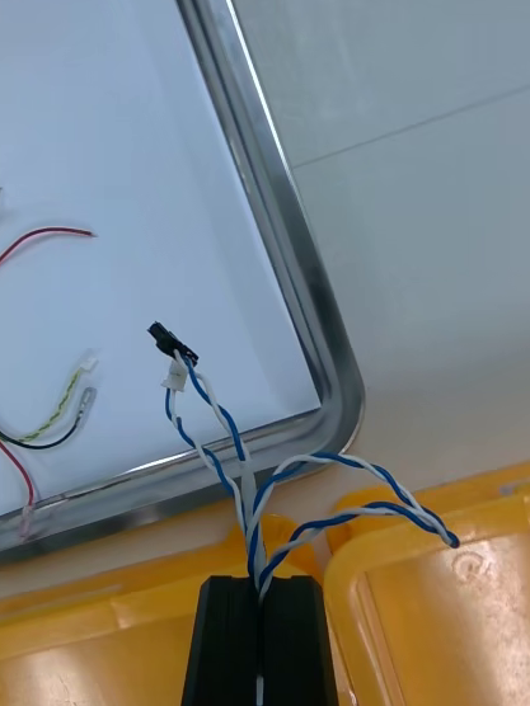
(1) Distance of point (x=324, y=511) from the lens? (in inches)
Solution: ~11.2 in
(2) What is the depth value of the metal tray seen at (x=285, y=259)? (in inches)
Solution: ~10.1 in
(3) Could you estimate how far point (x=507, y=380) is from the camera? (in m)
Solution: ~0.272 m
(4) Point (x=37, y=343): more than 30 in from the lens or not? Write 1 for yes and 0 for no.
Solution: 0
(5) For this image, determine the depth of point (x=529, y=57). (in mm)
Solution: ~253 mm
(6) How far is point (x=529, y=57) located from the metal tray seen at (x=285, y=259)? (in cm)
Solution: ~16.2 cm
